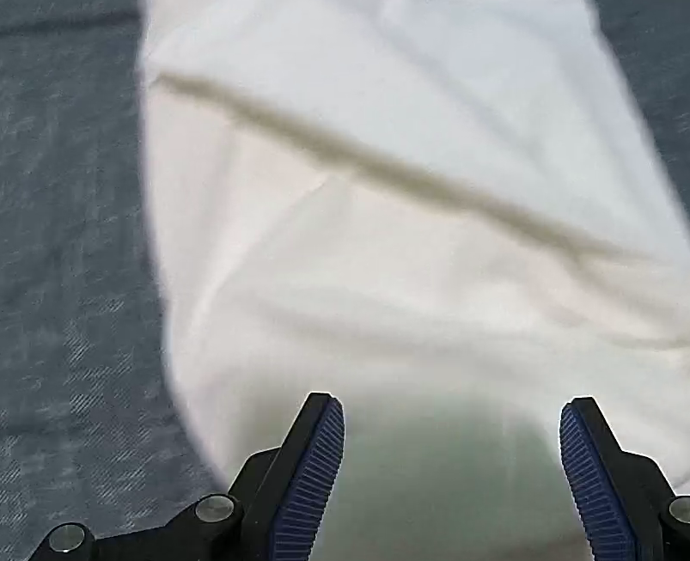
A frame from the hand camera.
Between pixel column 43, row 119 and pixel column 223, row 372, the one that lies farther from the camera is pixel column 43, row 119.
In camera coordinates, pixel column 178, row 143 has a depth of 21.1 centimeters.
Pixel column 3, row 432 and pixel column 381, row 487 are 14.5 centimeters apart.
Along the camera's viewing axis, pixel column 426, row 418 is 17.8 centimeters out.
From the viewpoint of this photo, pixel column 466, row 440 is 17.5 centimeters away.
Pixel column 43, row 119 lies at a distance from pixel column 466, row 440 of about 22.6 centimeters.
